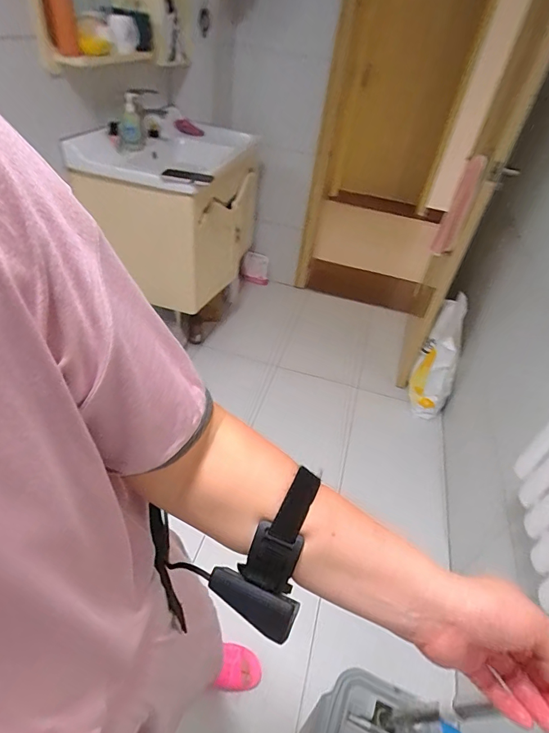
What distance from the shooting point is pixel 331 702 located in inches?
29.84

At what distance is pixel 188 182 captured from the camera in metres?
1.262

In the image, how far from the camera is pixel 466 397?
1.706m

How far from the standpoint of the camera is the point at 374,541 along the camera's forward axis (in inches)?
11.98

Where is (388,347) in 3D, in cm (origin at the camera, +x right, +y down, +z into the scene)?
(58.8, -9.7, 212.4)

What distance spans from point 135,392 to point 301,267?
213.7 cm

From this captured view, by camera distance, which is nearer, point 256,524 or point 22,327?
point 22,327

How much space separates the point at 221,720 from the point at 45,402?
1.165m

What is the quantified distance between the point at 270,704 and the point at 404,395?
4.329 ft

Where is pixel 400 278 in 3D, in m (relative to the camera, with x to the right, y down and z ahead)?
(0.791, -0.550, 2.602)

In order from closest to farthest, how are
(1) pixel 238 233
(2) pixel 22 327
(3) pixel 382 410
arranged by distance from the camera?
1. (2) pixel 22 327
2. (1) pixel 238 233
3. (3) pixel 382 410

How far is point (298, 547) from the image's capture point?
0.302m

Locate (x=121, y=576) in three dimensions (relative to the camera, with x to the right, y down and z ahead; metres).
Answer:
(-0.108, 0.148, 0.292)

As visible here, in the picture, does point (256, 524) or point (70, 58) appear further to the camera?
point (70, 58)

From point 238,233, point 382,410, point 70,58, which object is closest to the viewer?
point 70,58

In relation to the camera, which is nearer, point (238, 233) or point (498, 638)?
point (498, 638)

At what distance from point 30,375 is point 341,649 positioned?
133.9 cm

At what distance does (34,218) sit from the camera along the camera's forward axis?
18.4cm

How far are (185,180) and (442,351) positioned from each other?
3.759 ft

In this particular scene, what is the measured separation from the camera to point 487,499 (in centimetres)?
174.2

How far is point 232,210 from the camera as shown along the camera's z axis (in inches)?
62.88

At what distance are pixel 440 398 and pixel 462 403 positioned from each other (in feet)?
0.363

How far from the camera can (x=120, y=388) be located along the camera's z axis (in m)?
0.231
